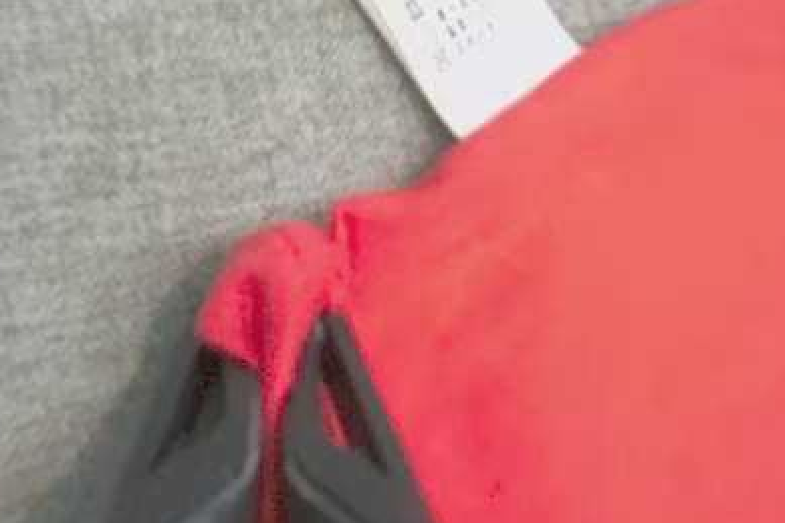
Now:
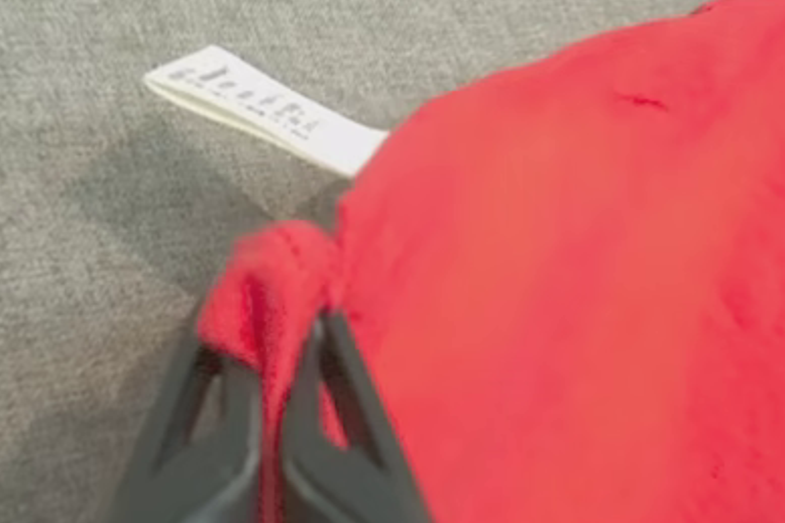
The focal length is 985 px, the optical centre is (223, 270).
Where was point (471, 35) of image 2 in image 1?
out of view
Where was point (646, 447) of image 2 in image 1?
out of view
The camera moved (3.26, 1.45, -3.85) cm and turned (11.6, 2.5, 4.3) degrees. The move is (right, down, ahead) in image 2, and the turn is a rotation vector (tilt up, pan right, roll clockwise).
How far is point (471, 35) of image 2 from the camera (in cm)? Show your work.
In image 1: out of view, so can't triangulate
Depth ≈ 21.2 cm
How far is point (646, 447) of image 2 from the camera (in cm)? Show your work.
In image 1: out of view, so can't triangulate
Depth ≈ 19.1 cm
